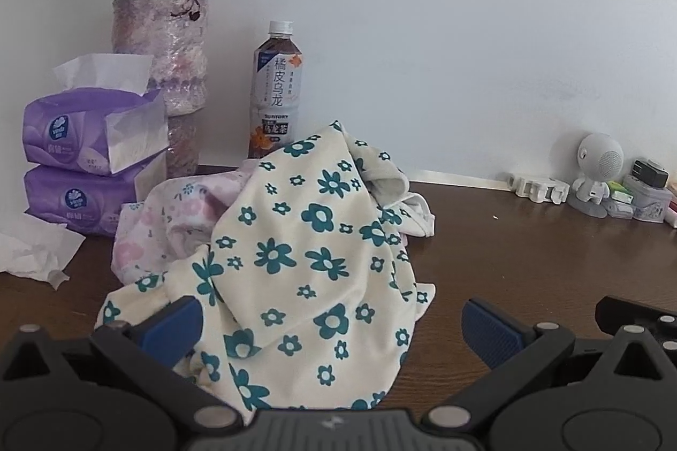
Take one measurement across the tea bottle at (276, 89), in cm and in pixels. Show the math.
True size ≈ 6.2 cm
Opposite edges: (251, 87), (299, 92)
Apparent size = √((299 − 251)² + (92 − 87)²) = 48 px
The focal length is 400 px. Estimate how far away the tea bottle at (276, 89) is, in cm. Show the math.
Depth = focal length × true size ÷ apparent size = 400 × 6.2 ÷ 48 = 51.7 cm
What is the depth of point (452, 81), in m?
0.547
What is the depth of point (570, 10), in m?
0.494
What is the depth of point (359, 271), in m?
0.285
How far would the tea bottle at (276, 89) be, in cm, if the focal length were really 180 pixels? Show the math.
Depth = focal length × true size ÷ apparent size = 180 × 6.2 ÷ 48 = 23.2 cm
